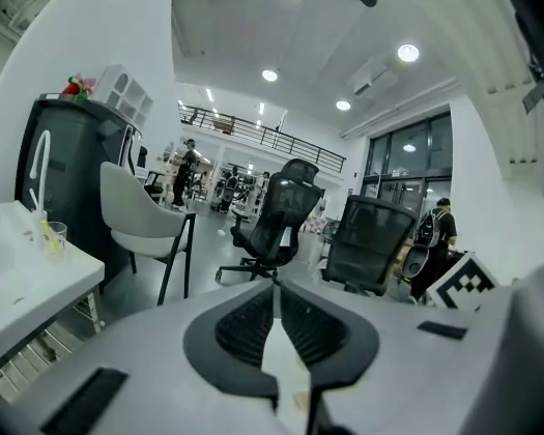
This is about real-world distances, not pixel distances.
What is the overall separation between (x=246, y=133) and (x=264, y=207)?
5918 millimetres

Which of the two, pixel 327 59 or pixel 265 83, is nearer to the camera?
pixel 327 59

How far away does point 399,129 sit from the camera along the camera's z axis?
3.997 meters

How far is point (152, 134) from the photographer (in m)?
2.384

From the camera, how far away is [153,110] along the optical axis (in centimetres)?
208.9

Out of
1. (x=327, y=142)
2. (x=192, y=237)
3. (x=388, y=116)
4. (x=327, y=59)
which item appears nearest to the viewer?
(x=192, y=237)

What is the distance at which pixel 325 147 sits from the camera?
6344 mm

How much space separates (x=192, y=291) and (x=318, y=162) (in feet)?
21.796

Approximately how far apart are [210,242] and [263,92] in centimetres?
619.6

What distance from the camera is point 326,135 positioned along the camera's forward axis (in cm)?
625.8

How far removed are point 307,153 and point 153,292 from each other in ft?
22.042

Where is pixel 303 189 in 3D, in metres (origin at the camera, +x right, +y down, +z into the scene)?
(0.234, -0.213, 1.142)

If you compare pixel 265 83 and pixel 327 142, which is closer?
pixel 265 83

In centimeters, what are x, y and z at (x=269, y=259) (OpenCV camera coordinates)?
(-1.6, 31.8, 116.9)

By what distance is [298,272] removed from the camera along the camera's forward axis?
2046 millimetres

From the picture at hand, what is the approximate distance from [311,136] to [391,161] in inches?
135.79

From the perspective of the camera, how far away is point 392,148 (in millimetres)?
4328

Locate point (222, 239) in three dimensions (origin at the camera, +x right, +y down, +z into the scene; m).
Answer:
(-0.795, 0.364, 2.450)

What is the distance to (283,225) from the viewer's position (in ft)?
3.945

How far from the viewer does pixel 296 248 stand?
1373 millimetres

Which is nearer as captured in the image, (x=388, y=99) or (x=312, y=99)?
(x=388, y=99)

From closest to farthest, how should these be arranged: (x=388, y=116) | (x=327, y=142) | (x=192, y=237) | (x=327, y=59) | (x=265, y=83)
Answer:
(x=192, y=237) → (x=327, y=59) → (x=388, y=116) → (x=265, y=83) → (x=327, y=142)

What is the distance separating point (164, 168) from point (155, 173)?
88.1cm
